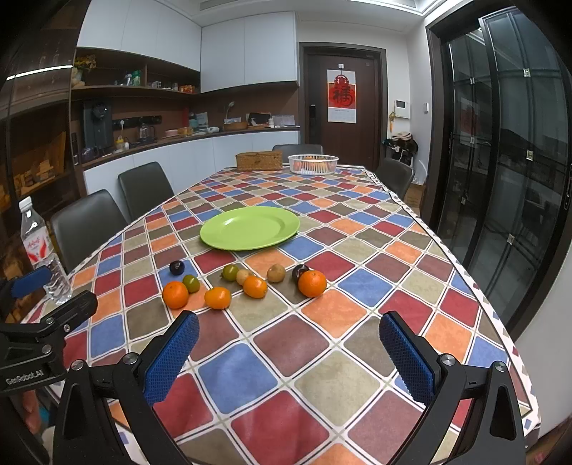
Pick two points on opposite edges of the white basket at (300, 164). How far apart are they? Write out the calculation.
Real span ≈ 22.9 cm
Edge pixels: (289, 164), (336, 164)
Span in the image = 336 - 289 = 47 px
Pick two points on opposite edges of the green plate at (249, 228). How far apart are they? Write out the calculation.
Real span ≈ 21.6 cm
Edge pixels: (200, 235), (299, 221)
Span in the image = √((299 - 200)² + (235 - 221)²) = 100 px
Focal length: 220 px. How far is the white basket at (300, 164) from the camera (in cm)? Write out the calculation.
Depth = focal length · real span / span in the image = 220 · 22.9 / 47 = 107.2 cm
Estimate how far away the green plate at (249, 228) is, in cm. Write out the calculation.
Depth = focal length · real span / span in the image = 220 · 21.6 / 100 = 47.5 cm
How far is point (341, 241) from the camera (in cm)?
44.0
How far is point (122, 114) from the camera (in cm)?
113.2
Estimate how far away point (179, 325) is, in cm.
8.8
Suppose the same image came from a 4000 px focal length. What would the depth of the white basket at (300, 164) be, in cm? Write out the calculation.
Depth = focal length · real span / span in the image = 4000 · 22.9 / 47 = 1948.9 cm
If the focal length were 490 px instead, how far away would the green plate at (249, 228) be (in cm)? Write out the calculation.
Depth = focal length · real span / span in the image = 490 · 21.6 / 100 = 105.8 cm
